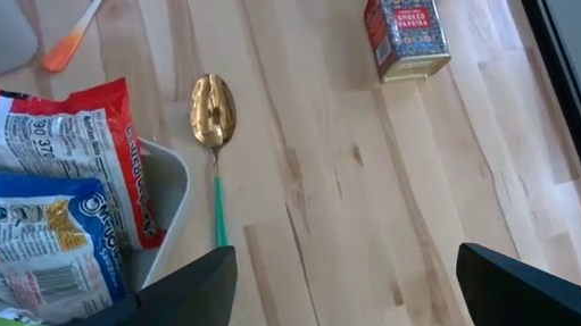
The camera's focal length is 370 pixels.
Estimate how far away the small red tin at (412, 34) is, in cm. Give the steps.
True size ~ 7.2 cm
Edges: (371, 45), (442, 27)
Apparent size = sqrt((442 - 371)**2 + (45 - 27)**2) = 73 px
Distance from the camera = focal length * true size / apparent size = 370 * 7.2 / 73 = 36.5 cm
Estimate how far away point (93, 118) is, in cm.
22.0
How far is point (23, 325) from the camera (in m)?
0.188
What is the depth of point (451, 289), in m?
0.375
